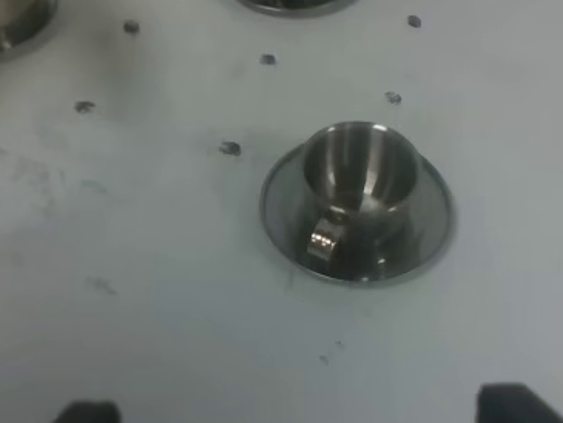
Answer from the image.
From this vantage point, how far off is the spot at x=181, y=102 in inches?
The range from the camera to the spot at x=181, y=102 is 20.5 inches.
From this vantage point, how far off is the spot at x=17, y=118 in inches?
The range from the camera to the spot at x=17, y=118 is 20.1 inches.
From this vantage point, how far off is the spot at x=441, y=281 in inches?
The range from the camera to the spot at x=441, y=281 is 17.4 inches.
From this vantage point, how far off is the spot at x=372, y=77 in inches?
The range from the camera to the spot at x=372, y=77 is 21.1 inches.
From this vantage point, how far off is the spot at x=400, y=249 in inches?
The range from the camera to the spot at x=400, y=249 is 17.4 inches.
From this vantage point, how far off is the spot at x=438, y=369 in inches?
The range from the camera to the spot at x=438, y=369 is 16.2 inches.
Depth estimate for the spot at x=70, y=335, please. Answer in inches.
The depth of the spot at x=70, y=335 is 16.5 inches.
